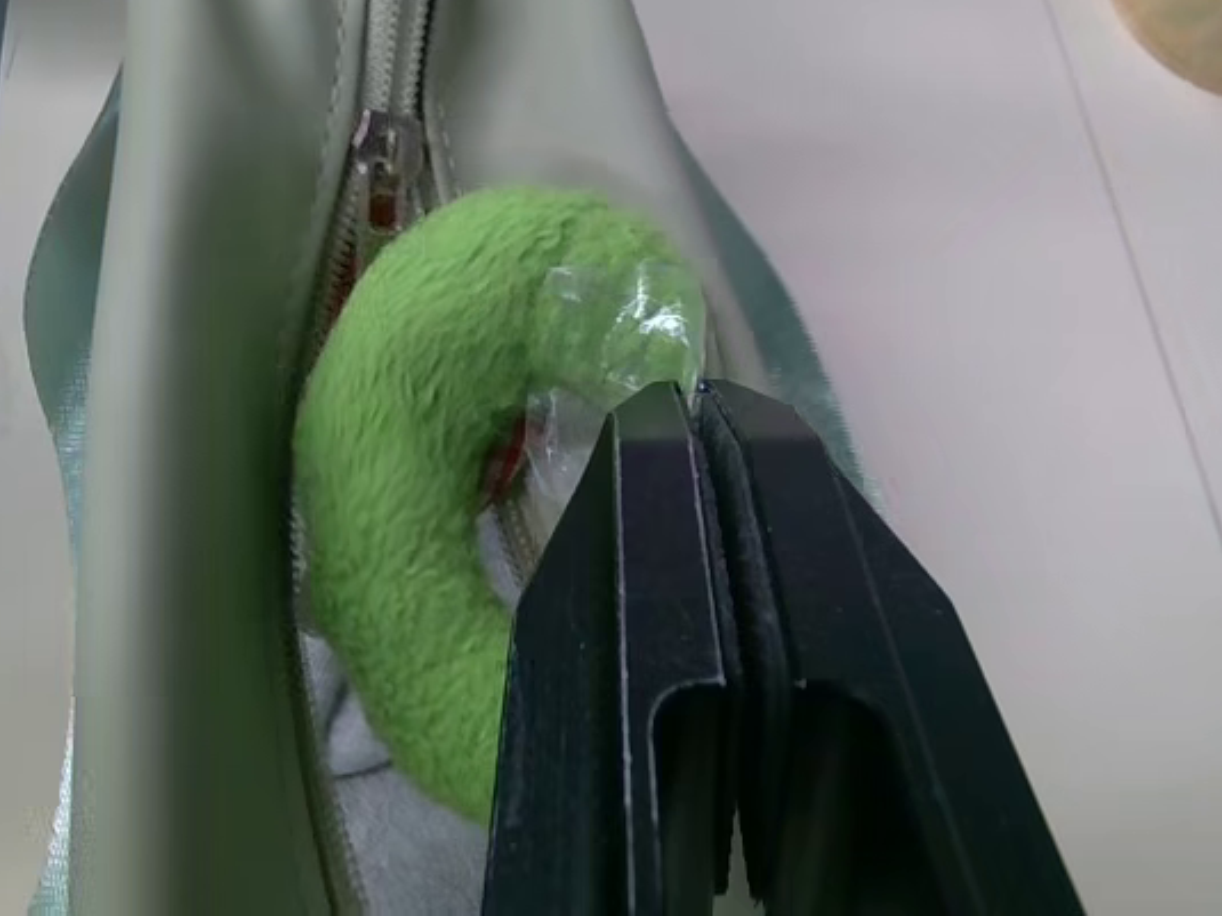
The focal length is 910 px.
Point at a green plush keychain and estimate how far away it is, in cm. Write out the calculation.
Pixel: (441, 343)
Opposite edges: (356, 688), (587, 196)
Size in the image = √((587 − 356)² + (688 − 196)²) = 544 px
True size ≈ 6.1 cm
Depth = focal length × true size / size in the image = 910 × 6.1 / 544 = 10.2 cm
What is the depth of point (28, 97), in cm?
25.0
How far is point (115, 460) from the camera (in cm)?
8.2
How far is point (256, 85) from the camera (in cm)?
10.6
